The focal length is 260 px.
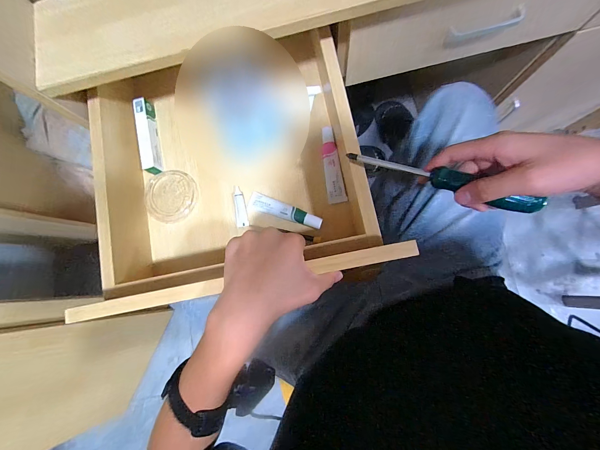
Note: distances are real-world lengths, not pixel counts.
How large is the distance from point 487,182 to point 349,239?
0.15 meters

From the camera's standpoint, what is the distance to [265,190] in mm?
417

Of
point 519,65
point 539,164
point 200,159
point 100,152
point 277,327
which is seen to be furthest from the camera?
point 519,65

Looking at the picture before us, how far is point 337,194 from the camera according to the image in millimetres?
402

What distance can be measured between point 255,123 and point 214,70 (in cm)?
9.1

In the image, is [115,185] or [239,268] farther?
[115,185]

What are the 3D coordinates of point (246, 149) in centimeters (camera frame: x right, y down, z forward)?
(-8.6, -12.0, 42.0)

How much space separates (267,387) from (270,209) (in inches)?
9.10

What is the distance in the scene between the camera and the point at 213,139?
0.42 metres

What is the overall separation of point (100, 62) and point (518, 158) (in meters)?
0.45

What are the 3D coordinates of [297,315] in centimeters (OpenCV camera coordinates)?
(-0.5, 16.5, 47.8)

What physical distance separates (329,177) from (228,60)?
0.723 ft

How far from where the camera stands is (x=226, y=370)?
0.24 meters

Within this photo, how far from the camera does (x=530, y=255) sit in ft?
2.87

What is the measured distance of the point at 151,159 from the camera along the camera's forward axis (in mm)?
411

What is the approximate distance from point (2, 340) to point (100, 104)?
748mm

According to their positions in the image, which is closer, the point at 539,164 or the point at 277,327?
the point at 539,164

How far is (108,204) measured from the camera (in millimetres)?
352

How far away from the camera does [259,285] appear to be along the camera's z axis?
0.23 metres

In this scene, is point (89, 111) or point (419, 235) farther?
point (419, 235)

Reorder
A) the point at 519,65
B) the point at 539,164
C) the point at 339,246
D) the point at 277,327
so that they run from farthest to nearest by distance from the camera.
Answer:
the point at 519,65 → the point at 277,327 → the point at 339,246 → the point at 539,164

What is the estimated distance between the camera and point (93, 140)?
1.182 feet

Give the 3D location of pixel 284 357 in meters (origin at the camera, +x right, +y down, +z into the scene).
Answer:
(-0.027, 0.230, 0.455)
